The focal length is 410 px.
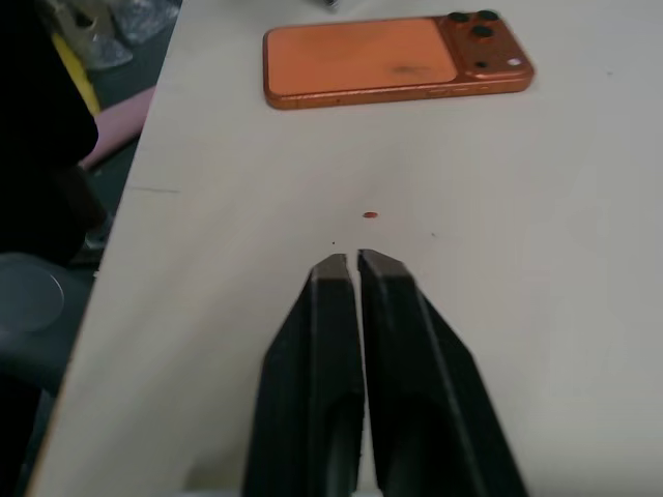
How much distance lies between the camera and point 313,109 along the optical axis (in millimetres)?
222

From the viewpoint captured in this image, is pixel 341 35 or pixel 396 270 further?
pixel 341 35

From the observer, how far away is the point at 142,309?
15.5cm

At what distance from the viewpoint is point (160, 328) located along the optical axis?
150 millimetres

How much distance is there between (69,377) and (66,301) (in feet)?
0.709

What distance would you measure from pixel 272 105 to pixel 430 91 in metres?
0.085

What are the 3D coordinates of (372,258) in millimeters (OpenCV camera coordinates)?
(10, 2, 88)

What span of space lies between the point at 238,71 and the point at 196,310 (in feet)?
0.522

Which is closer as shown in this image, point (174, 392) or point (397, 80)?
point (174, 392)

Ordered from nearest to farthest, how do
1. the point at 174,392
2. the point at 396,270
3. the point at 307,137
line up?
the point at 396,270, the point at 174,392, the point at 307,137

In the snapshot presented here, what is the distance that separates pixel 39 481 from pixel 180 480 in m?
0.043

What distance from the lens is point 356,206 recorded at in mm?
179

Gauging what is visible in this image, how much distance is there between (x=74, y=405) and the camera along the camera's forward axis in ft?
0.441

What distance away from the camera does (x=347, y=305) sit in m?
0.072

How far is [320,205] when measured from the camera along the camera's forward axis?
18.1cm

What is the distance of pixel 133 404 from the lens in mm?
134

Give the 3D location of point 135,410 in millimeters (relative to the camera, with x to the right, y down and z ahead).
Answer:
(-62, 53, 133)

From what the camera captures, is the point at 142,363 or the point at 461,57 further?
the point at 461,57

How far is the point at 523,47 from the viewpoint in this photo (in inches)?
9.93

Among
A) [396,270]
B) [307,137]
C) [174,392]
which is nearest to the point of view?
[396,270]

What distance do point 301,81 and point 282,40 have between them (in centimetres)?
4.4

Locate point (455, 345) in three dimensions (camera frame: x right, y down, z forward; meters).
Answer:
(0.021, 0.016, 0.068)

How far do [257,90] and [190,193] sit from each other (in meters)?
0.083
